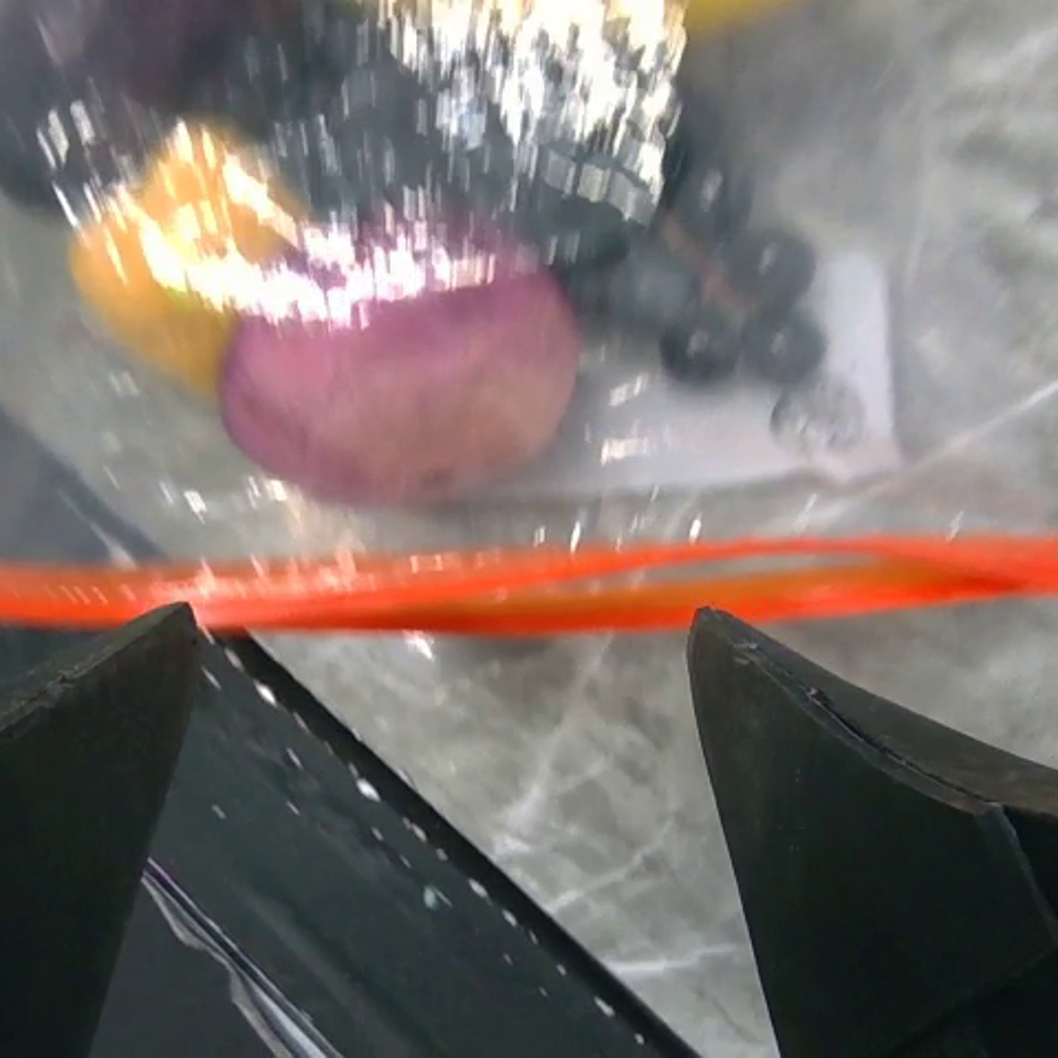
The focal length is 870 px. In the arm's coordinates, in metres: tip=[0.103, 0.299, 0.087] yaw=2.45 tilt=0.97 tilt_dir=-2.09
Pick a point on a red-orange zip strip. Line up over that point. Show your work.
Red-orange zip strip: pixel (563, 596)
Where the gripper would land: (512, 618)
Gap right in the picture ≈ 0.012 m
Gap up in the picture ≈ 0.006 m
Picture right, in the arm's axes = (cos(yaw), sin(yaw)) = (cos(2.45), sin(2.45)) = (-0.770, 0.638)
Picture up, in the arm's axes = (-sin(yaw), cos(yaw)) = (-0.638, -0.770)
Move = gap right * picture right + gap up * picture up = 0.012 * (-0.770, 0.638) + 0.006 * (-0.638, -0.770) = (-0.013, 0.003) m
Goal = tip + move = (0.103, 0.299) + (-0.013, 0.003) = (0.090, 0.302) m
Distance to move = sqrt((-0.013)^2 + 0.003^2) = 0.013 m
Lined up already (within 0.02 m)? 0.013 < 0.02, so yes
